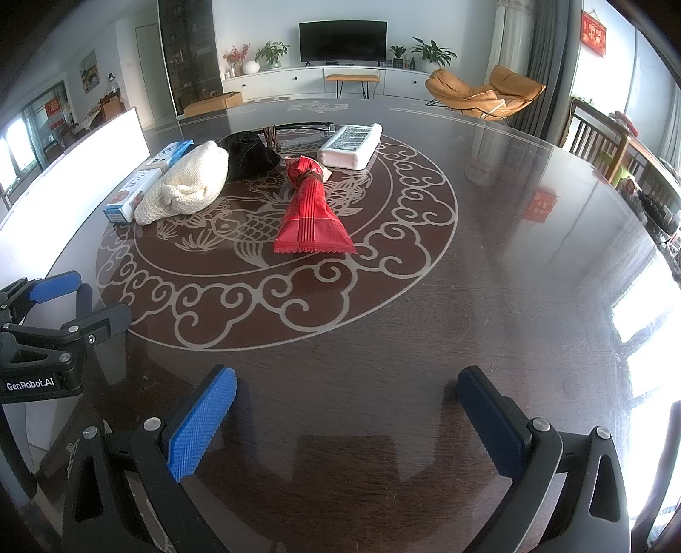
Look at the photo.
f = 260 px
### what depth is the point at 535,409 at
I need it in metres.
0.098 metres

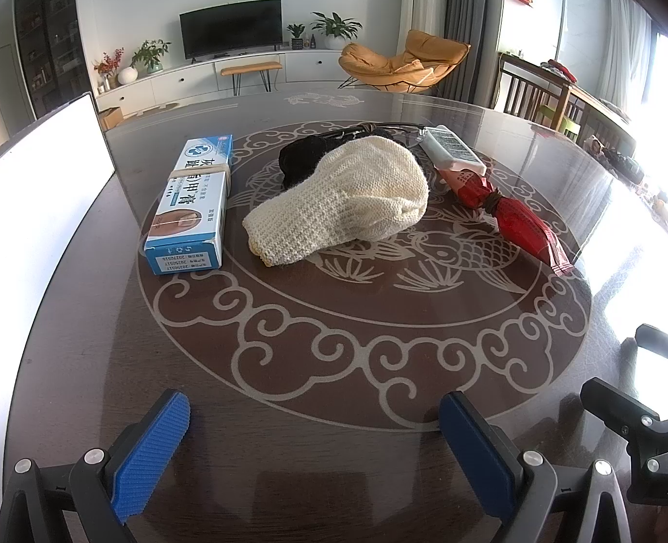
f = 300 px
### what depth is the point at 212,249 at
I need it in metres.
0.149 metres

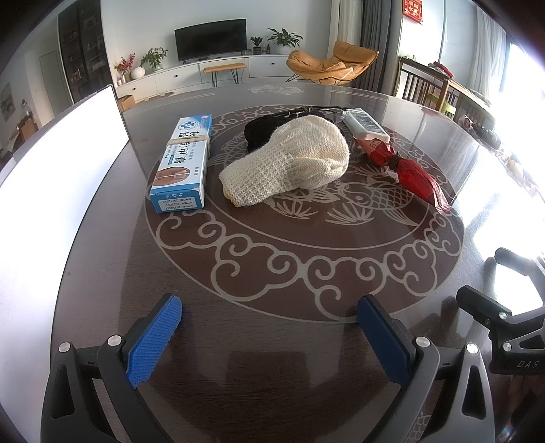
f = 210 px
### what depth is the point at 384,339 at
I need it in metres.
0.074 metres

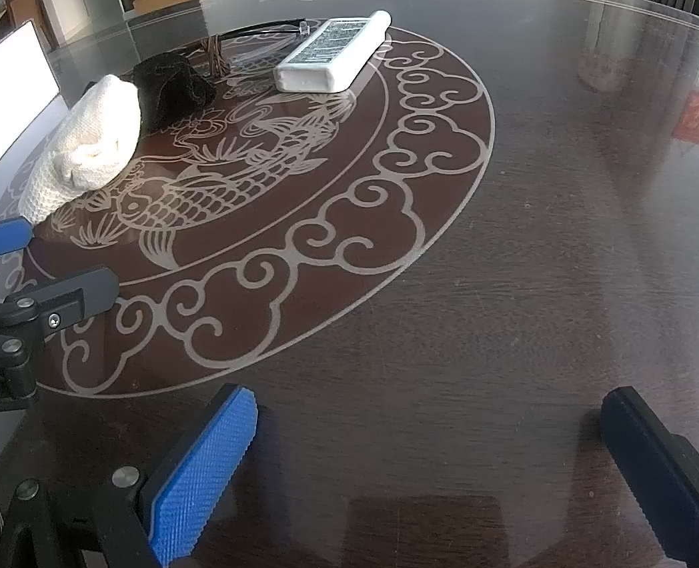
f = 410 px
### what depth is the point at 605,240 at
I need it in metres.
0.136 metres

